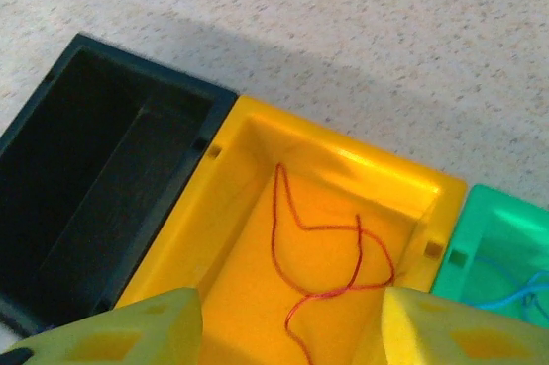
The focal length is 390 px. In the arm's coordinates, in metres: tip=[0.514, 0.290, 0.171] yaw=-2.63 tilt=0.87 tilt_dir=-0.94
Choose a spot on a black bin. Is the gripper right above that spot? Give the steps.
Black bin: at (85, 169)
Where the gripper would land: (327, 318)
Gap right in the image ≈ -0.169 m
Gap up in the image ≈ 0.102 m
Image right, in the arm's axes = (cos(yaw), sin(yaw)) = (cos(-2.63), sin(-2.63)) = (-0.872, -0.490)
Image up, in the arm's axes = (-sin(yaw), cos(yaw)) = (0.490, -0.872)
Move = gap right · image right + gap up · image up = -0.169 · (-0.872, -0.490) + 0.102 · (0.490, -0.872) = (0.197, -0.006) m
New position = tip + move = (0.514, 0.290) + (0.197, -0.006) = (0.711, 0.284) m
Length of the move = √(0.197² + (-0.006)²) = 0.197 m
Lined up (within 0.02 m)? 0.197 ≥ 0.02, so no
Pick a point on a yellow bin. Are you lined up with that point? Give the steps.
Yellow bin: at (334, 135)
Where the gripper would land: (327, 318)
Gap right in the image ≈ 0.012 m
Gap up in the image ≈ 0.083 m
Image right, in the arm's axes = (cos(yaw), sin(yaw)) = (cos(-2.63), sin(-2.63)) = (-0.872, -0.490)
Image up, in the arm's axes = (-sin(yaw), cos(yaw)) = (0.490, -0.872)
Move = gap right · image right + gap up · image up = 0.012 · (-0.872, -0.490) + 0.083 · (0.490, -0.872) = (0.030, -0.078) m
New position = tip + move = (0.514, 0.290) + (0.030, -0.078) = (0.544, 0.212) m
Length of the move = √(0.030² + (-0.078)²) = 0.084 m
Lined up (within 0.02 m)? 0.084 ≥ 0.02, so no
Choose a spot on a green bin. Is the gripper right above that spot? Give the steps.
Green bin: at (521, 204)
Where the gripper would land: (327, 318)
Gap right in the image ≈ 0.089 m
Gap up in the image ≈ 0.043 m
Image right, in the arm's axes = (cos(yaw), sin(yaw)) = (cos(-2.63), sin(-2.63)) = (-0.872, -0.490)
Image up, in the arm's axes = (-sin(yaw), cos(yaw)) = (0.490, -0.872)
Move = gap right · image right + gap up · image up = 0.089 · (-0.872, -0.490) + 0.043 · (0.490, -0.872) = (-0.057, -0.081) m
New position = tip + move = (0.514, 0.290) + (-0.057, -0.081) = (0.457, 0.209) m
Length of the move = √((-0.057)² + (-0.081)²) = 0.099 m
Lined up (within 0.02 m)? 0.099 ≥ 0.02, so no
